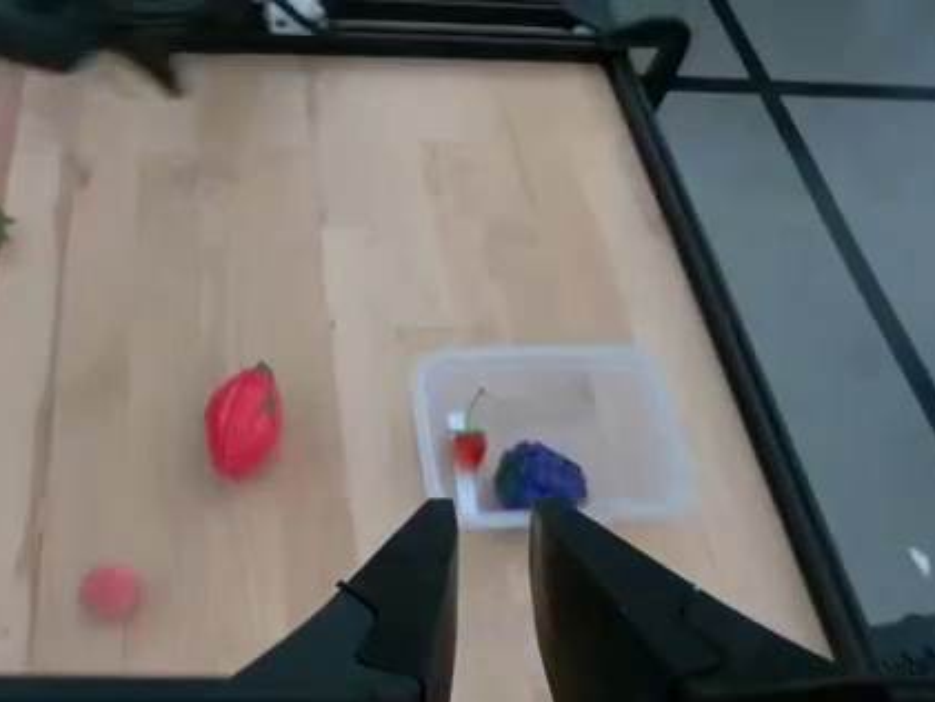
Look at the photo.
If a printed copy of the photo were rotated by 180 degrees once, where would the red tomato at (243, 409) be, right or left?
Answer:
right
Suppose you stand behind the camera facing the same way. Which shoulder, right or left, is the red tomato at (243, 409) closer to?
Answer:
left
